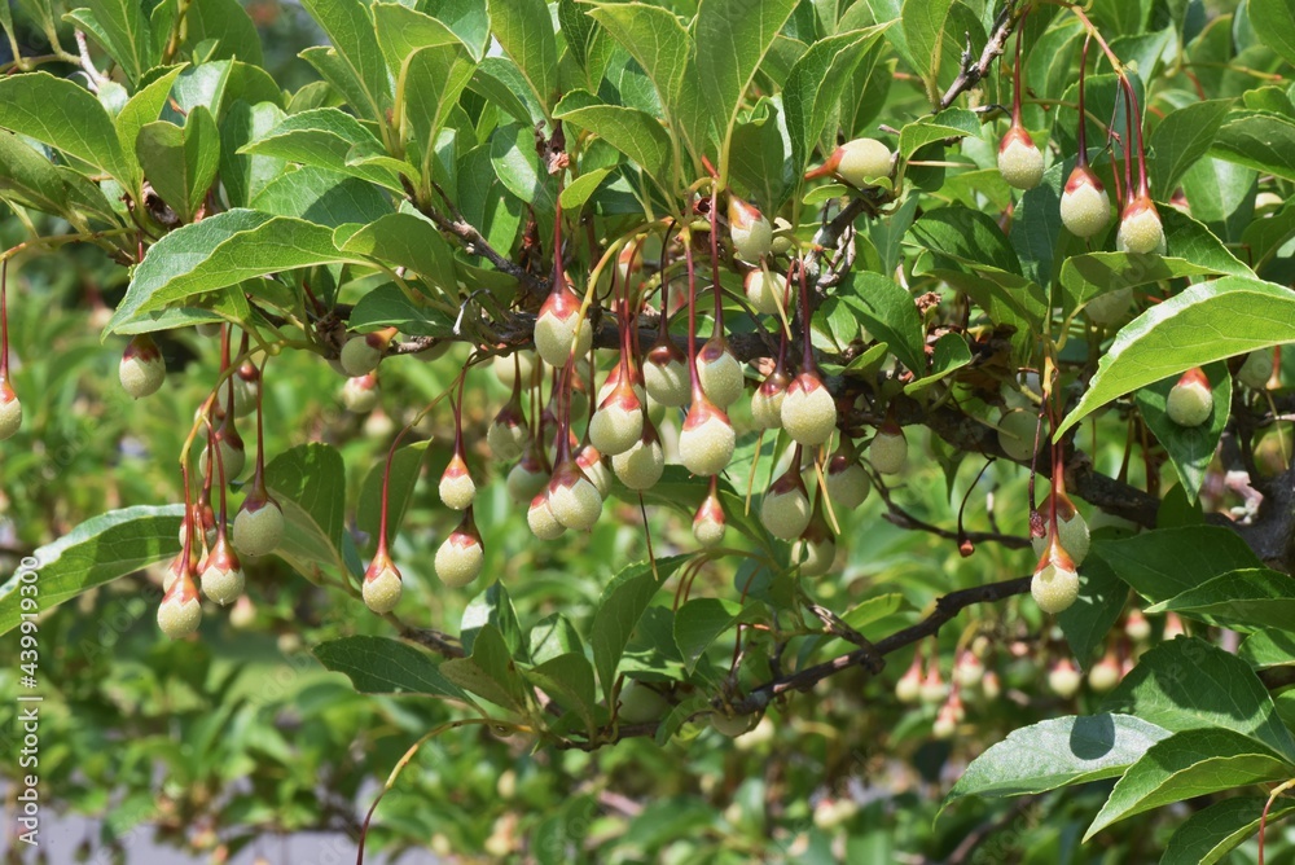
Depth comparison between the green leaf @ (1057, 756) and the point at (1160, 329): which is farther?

Probably the green leaf @ (1057, 756).

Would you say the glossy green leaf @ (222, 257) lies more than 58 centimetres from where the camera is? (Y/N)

N.

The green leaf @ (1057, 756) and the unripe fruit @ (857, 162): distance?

Around 12.2 centimetres.

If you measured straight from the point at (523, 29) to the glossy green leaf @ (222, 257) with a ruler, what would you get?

Just about 7.0 centimetres.

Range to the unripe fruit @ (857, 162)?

Somewhere near 37.4 centimetres.

